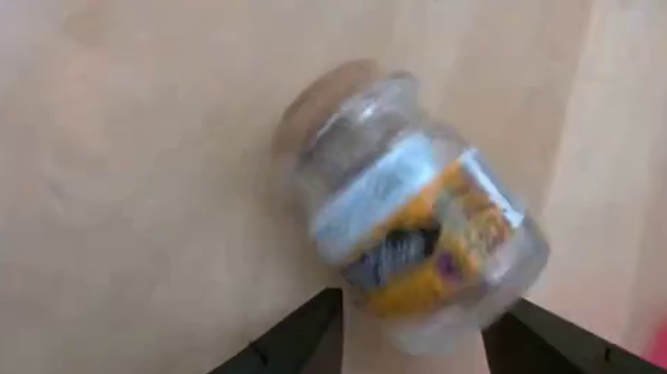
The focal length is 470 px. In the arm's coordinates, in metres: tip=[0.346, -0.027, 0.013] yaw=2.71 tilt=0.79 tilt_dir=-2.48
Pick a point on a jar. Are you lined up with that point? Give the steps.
Jar: at (409, 256)
Where the gripper would land if lowered straight down: (410, 304)
Error right in the picture ≈ -0.009 m
Error up in the picture ≈ 0.007 m
Picture right, in the arm's axes = (cos(yaw), sin(yaw)) = (cos(2.71), sin(2.71)) = (-0.908, 0.418)
Picture up, in the arm's axes = (-sin(yaw), cos(yaw)) = (-0.418, -0.908)
Move = error right × picture right + error up × picture up = -0.009 × (-0.908, 0.418) + 0.007 × (-0.418, -0.908) = (0.005, -0.010) m
New position = tip + move = (0.346, -0.027) + (0.005, -0.010) = (0.351, -0.037) m
Distance to move = √(0.005² + (-0.010)²) = 0.011 m
Lined up (within 0.02 m)? 0.011 < 0.02, so yes
